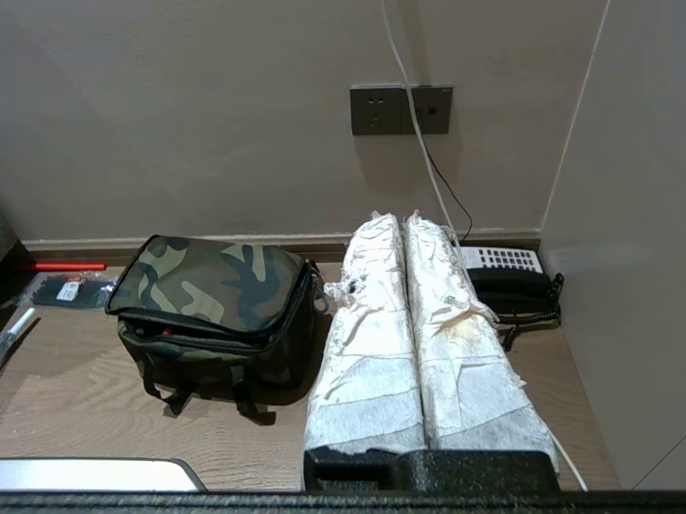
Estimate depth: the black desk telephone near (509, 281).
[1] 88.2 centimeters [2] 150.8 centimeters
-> [1]
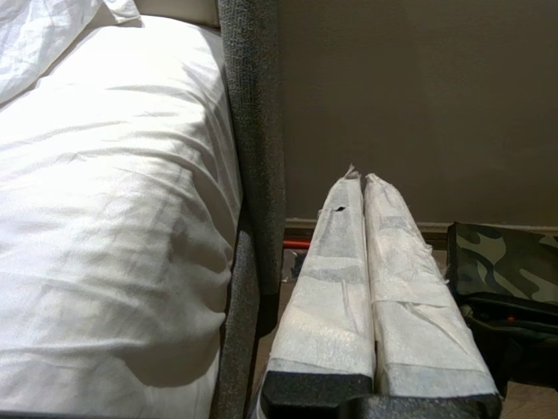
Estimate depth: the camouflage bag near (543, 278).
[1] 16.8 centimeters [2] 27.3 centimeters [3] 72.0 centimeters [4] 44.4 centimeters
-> [3]
